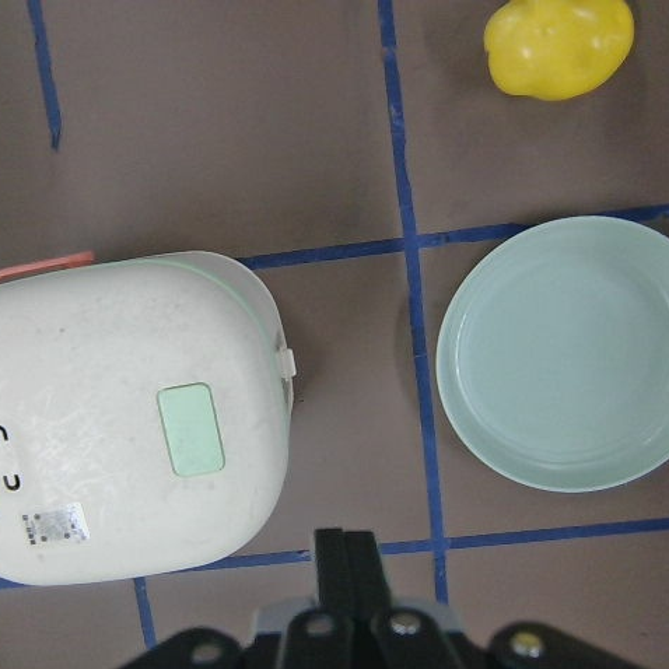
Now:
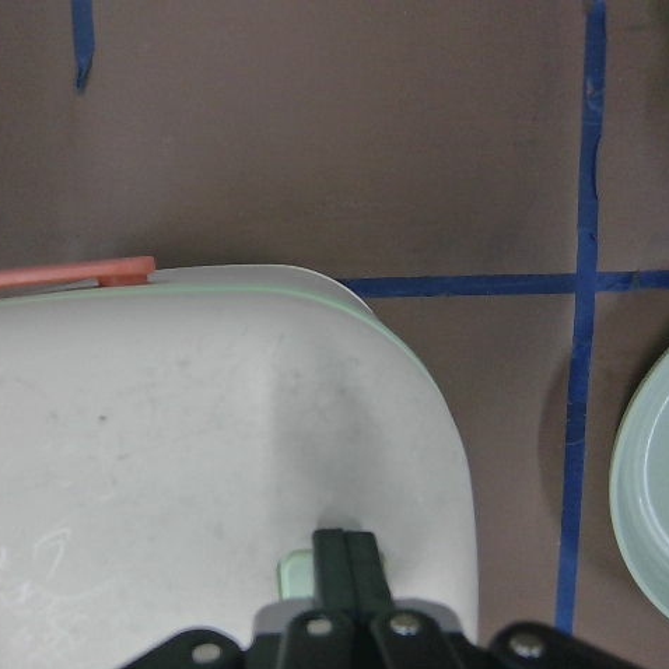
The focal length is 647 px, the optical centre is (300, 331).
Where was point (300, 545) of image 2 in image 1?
[166, 385]
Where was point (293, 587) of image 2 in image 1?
[165, 405]
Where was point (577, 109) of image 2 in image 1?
[386, 126]
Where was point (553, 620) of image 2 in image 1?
[425, 487]
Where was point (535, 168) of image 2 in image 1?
[363, 169]
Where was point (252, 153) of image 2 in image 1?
[173, 179]
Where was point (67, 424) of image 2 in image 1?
[46, 335]
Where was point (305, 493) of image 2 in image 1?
[164, 358]
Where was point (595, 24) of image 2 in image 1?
[390, 68]
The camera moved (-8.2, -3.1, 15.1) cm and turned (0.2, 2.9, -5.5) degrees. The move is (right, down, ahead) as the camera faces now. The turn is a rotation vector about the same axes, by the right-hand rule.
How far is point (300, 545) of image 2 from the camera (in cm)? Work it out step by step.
Same point in image 1: (166, 385)
Lens distortion: small
Corrected for the turn = (166, 385) rotated by (-0.2, -2.9, 5.5) degrees = (127, 373)
Shift in x = 127 - 300 = -173 px
Pixels from centre = 127 - 300 = -173 px
Depth = (focal length * move right - pixels from centre * move ahead) / shift = (647 * (-8.2) - (-173) * 15.1) / (-173) = (-5305.4 - (-2612.3)) / (-173) = -2693.1 / (-173) = 15.6 cm
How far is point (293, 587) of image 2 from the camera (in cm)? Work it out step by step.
Same point in image 1: (165, 405)
Lens distortion: small
Corrected for the turn = (165, 405) rotated by (-0.2, -2.9, 5.5) degrees = (124, 393)
Shift in y = 393 - 587 = -194 px
Pixels from centre = 393 - 331 = 62 px
Depth = (focal length * move down - pixels from centre * move ahead) / shift = (647 * (-3.1) - 62 * 15.1) / (-194) = (-2005.7 - 936.2) / (-194) = -2941.9 / (-194) = 15.2 cm
